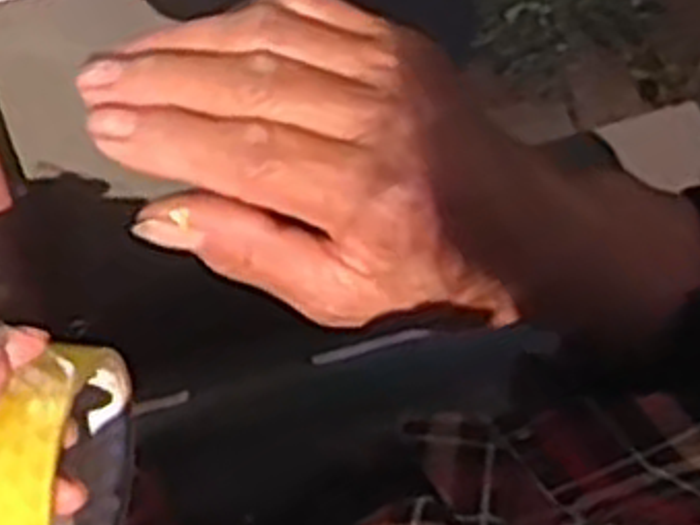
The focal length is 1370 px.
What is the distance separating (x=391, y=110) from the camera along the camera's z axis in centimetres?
35.4

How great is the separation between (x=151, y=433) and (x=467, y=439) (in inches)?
13.11

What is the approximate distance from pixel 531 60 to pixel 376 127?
72.64 inches

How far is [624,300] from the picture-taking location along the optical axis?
0.406 metres

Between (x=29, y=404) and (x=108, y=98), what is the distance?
0.136 meters

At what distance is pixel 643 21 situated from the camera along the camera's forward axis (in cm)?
233.8

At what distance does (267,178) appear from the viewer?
345 millimetres

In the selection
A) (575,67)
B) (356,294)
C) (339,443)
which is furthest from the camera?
(575,67)

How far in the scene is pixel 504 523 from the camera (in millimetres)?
360

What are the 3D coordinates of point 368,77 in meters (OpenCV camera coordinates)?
(0.005, -0.049, 0.365)

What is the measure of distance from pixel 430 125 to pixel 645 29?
6.762 feet

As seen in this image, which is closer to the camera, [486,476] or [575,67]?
[486,476]

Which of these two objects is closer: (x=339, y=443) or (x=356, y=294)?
(x=356, y=294)

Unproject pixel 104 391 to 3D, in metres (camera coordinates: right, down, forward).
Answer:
(-0.092, 0.049, 0.511)

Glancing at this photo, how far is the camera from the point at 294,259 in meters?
0.372

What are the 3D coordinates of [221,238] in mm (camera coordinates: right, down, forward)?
(-34, -6, 365)

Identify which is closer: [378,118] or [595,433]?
[378,118]

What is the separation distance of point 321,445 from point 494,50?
1.510 m

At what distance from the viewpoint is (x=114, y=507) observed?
518mm

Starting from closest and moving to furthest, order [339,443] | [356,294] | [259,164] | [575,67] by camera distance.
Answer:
1. [259,164]
2. [356,294]
3. [339,443]
4. [575,67]

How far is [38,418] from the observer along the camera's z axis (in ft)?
1.471

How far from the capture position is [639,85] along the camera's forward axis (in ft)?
7.498

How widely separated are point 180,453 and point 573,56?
1619 mm
